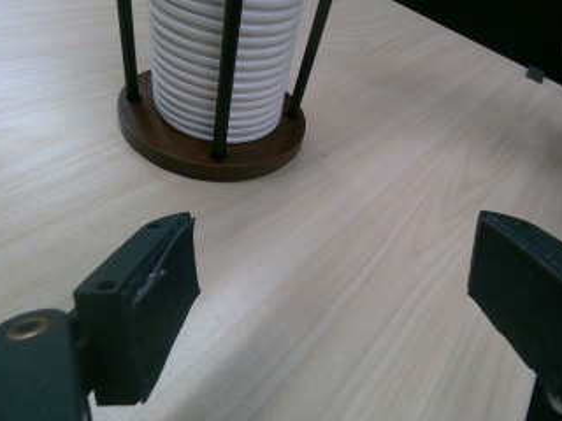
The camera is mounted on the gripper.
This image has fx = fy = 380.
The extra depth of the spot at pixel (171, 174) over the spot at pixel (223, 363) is 0.060 m.
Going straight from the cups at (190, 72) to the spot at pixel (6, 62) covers 0.133 m.
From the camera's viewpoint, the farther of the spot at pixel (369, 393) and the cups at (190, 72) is the cups at (190, 72).
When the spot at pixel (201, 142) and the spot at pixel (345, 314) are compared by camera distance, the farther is the spot at pixel (201, 142).
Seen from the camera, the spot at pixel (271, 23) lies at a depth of 0.167 m.
